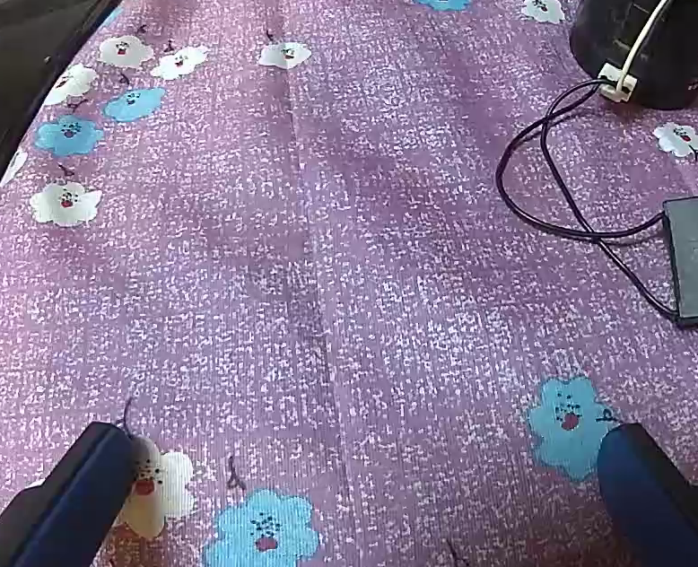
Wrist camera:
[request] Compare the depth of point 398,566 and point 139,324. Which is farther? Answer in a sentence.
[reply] Ranking point 398,566 and point 139,324 by depth, the farther comes out as point 139,324.
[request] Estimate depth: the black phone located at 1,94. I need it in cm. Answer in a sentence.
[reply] Relative to the camera, the black phone located at 1,94 sits at a depth of 17.0 cm.
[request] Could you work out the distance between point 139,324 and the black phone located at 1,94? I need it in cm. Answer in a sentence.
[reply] The real-world distance between point 139,324 and the black phone located at 1,94 is approximately 12.1 cm.
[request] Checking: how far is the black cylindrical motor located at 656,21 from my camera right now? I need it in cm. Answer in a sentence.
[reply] The black cylindrical motor located at 656,21 sits 13.5 cm from the camera.
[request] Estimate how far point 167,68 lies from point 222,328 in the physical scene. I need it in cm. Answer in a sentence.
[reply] Going straight from point 222,328 to point 167,68 covers 10.9 cm.
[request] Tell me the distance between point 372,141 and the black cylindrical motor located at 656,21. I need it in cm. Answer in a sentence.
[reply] The actual distance between point 372,141 and the black cylindrical motor located at 656,21 is close to 9.7 cm.
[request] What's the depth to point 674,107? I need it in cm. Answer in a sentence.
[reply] The estimated depth of point 674,107 from the camera is 16.6 cm.
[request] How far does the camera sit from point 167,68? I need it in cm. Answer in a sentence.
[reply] The estimated depth of point 167,68 from the camera is 18.2 cm.
